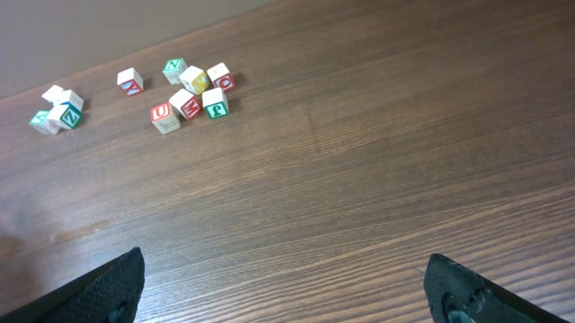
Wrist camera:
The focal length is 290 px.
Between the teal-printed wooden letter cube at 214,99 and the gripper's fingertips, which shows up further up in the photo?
the teal-printed wooden letter cube at 214,99

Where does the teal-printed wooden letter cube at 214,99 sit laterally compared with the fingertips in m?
0.104 left

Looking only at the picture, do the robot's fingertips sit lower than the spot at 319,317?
no

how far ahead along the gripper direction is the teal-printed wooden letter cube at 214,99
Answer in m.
0.346

